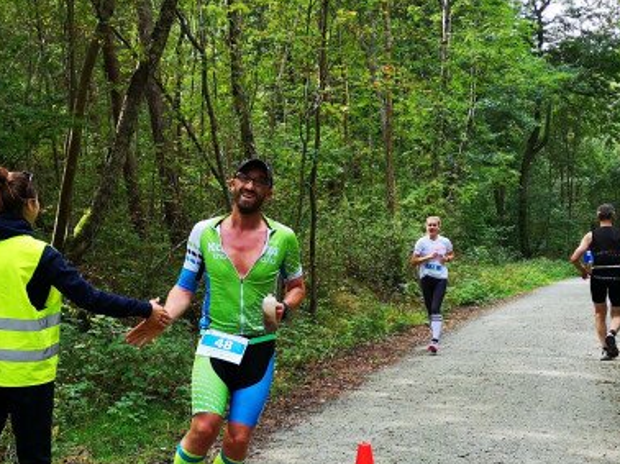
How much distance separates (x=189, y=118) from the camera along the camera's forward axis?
15336mm

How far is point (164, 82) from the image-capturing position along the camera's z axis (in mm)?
15249

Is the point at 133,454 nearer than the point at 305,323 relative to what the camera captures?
Yes

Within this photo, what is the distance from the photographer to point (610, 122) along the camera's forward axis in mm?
45153

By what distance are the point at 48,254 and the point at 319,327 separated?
1055 centimetres

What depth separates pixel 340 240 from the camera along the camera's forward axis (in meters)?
19.3

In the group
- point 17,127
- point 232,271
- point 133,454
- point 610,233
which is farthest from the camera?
point 610,233

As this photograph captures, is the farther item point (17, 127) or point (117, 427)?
point (17, 127)

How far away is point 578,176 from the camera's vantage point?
61.1 metres

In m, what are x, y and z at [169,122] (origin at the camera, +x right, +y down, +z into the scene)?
(-2.46, -1.90, 14.50)

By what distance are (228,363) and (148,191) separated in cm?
1042

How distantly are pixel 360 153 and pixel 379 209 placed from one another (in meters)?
1.66

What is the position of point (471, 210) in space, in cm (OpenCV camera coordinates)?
(734, -89, 3813)

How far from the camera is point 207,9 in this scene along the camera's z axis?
12987 mm

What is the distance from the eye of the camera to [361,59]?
15765 millimetres

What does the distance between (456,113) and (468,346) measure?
1571 cm

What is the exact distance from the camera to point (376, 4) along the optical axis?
58.4 feet

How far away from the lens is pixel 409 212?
24.4 metres

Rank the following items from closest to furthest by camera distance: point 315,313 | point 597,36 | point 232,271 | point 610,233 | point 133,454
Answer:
point 232,271 < point 133,454 < point 610,233 < point 315,313 < point 597,36

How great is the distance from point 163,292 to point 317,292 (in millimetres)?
5435

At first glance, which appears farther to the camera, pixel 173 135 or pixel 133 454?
pixel 173 135

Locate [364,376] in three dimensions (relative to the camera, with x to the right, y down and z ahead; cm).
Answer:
(78, 206, 1157)

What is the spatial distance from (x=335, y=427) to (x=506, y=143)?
3758 cm
